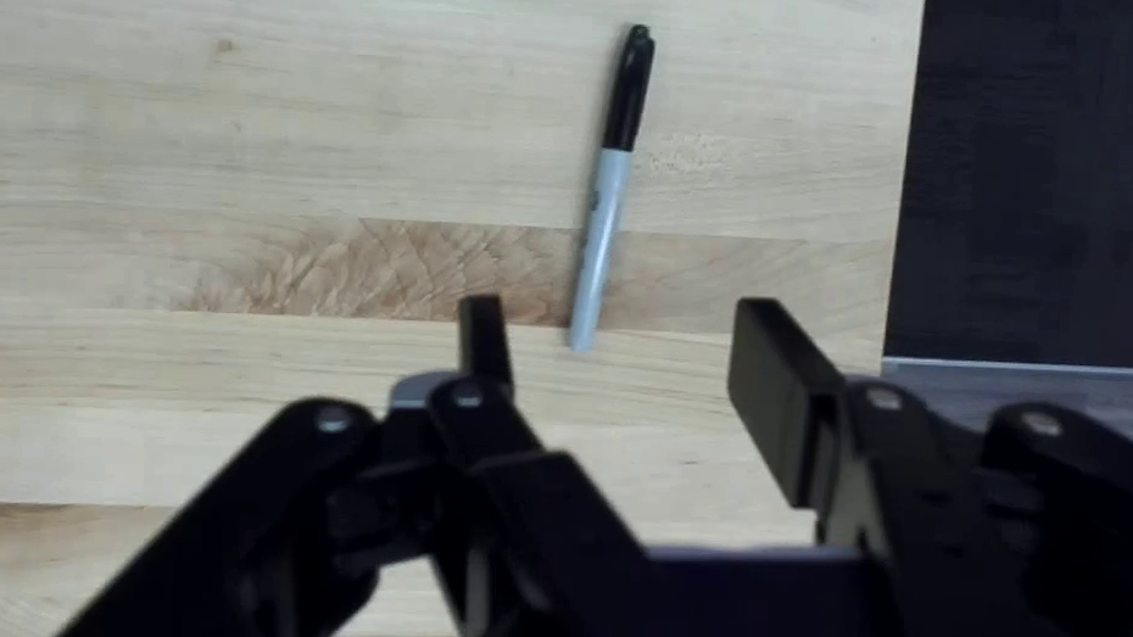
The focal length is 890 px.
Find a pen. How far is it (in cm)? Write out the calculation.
Position in the image: (631, 80)
Edges: (575, 350), (643, 25)
Size in pixels = √((643 − 575)² + (350 − 25)²) = 332 px
Real size ≈ 13.6 cm
Distance from the camera = focal length × real size ÷ size in pixels = 890 × 13.6 ÷ 332 = 36.5 cm
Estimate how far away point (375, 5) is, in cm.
35.6
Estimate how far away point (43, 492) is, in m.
0.374
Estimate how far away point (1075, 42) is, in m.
1.255
